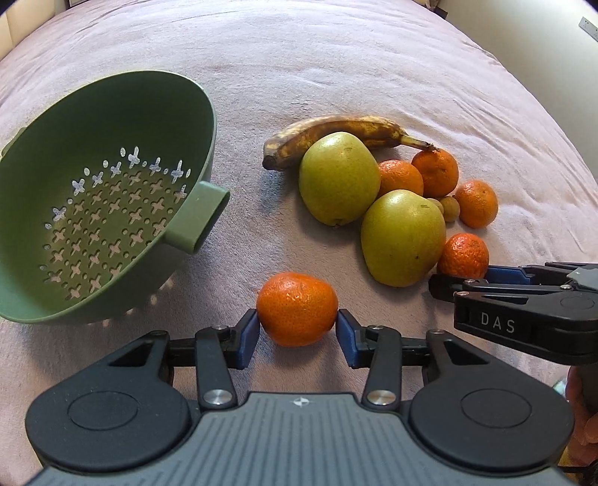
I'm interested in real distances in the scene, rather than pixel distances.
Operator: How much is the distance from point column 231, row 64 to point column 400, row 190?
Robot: They're about 28.7 cm apart.
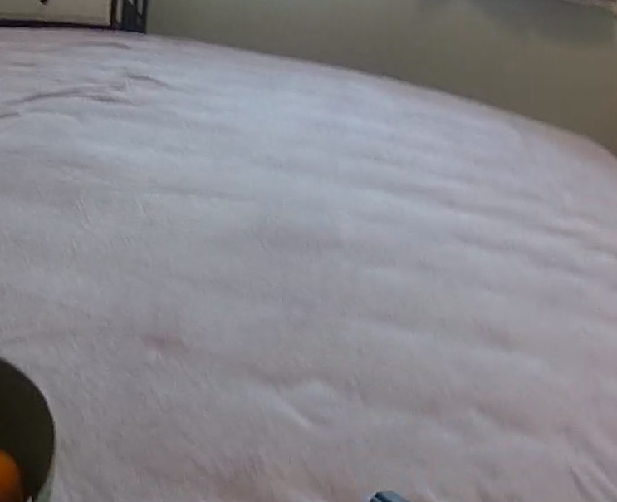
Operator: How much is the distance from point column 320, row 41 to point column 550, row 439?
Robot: They're about 201.0 cm apart.
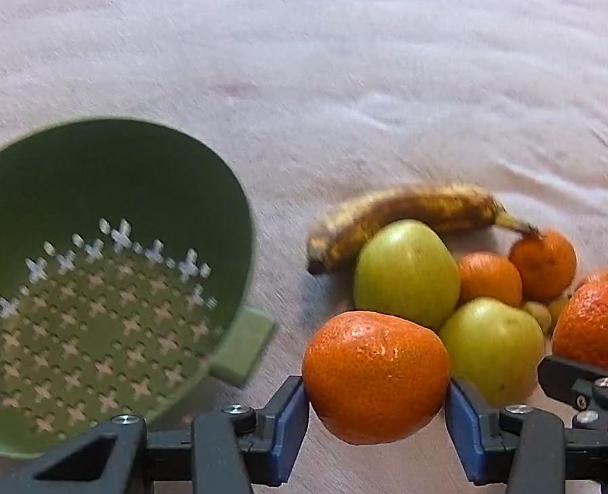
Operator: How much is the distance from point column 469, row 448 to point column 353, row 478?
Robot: They're about 15.0 cm apart.
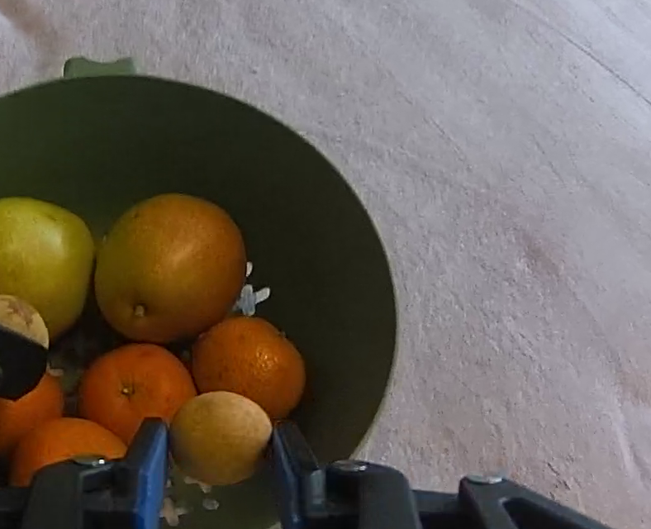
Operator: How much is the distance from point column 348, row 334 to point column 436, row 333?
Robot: They're about 9.7 cm apart.
